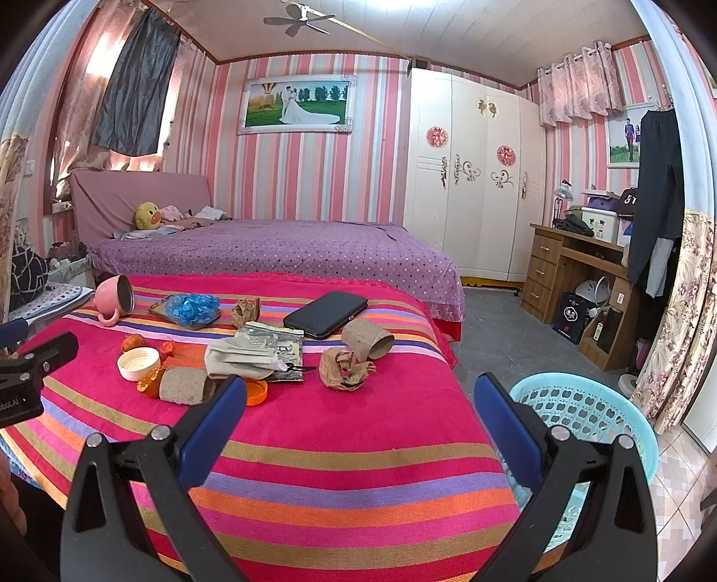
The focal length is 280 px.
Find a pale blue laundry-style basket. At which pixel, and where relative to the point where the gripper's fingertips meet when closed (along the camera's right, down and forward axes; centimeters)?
[578, 403], offset (34.3, 13.5, 17.6)

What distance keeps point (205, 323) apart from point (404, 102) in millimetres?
3020

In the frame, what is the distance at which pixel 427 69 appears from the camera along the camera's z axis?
6.702 ft

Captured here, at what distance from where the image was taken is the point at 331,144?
270.9cm

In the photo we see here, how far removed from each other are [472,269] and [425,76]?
198.4cm

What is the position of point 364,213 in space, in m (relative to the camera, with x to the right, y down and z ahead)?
(0.053, -0.896, 2.975)

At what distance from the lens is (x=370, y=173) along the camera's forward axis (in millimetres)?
2833

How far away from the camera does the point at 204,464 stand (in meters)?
0.07

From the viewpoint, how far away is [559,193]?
5.624 feet

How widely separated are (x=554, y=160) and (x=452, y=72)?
1.59 metres

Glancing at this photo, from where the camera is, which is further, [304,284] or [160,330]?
[304,284]

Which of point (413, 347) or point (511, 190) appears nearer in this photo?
point (413, 347)

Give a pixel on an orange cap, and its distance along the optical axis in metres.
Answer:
[256, 392], 0.254 metres

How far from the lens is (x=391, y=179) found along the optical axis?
112.66 inches

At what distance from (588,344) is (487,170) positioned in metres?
1.82

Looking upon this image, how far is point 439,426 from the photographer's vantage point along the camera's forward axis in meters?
0.23

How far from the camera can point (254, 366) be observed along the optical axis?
0.880 feet

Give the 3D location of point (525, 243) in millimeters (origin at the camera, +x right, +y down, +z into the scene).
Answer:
(1739, -533, 2485)

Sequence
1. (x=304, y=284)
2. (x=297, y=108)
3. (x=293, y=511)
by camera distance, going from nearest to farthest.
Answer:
(x=293, y=511) → (x=304, y=284) → (x=297, y=108)
